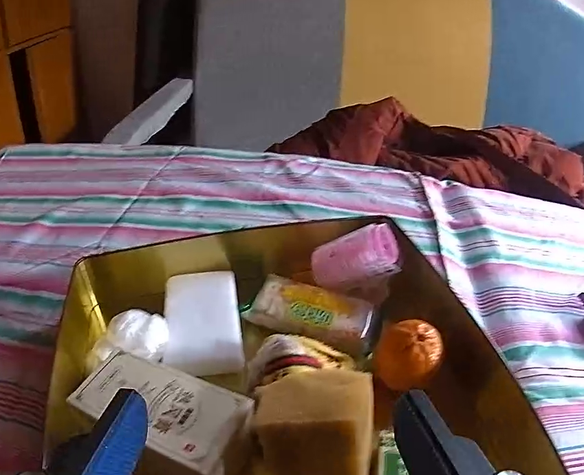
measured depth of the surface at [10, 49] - 88.0 cm
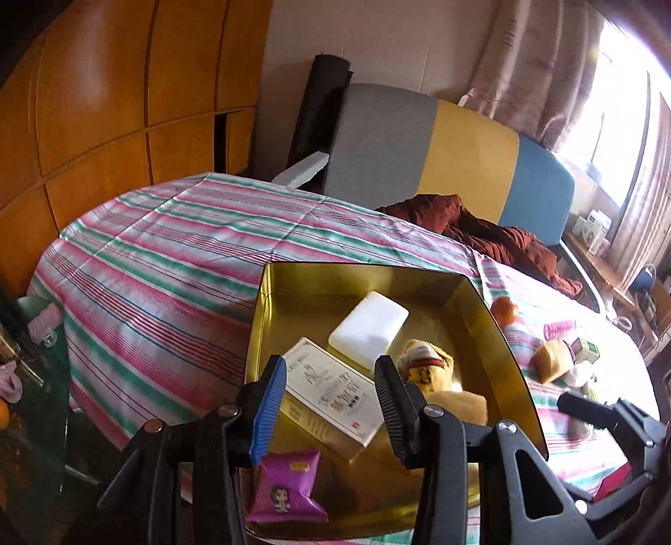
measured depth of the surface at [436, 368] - 21.0 cm
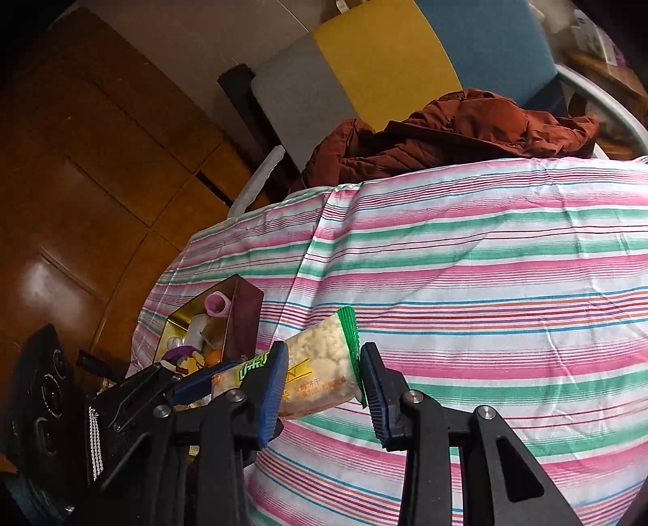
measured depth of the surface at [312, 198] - 45.2 cm
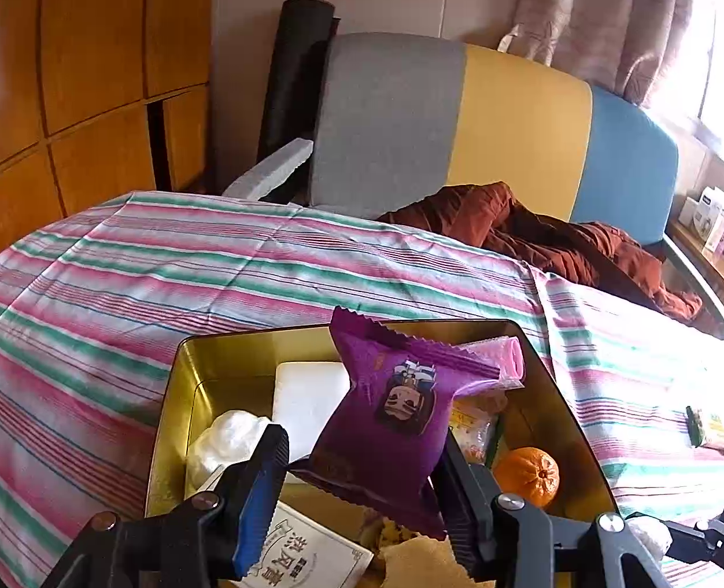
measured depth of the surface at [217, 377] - 26.5 cm
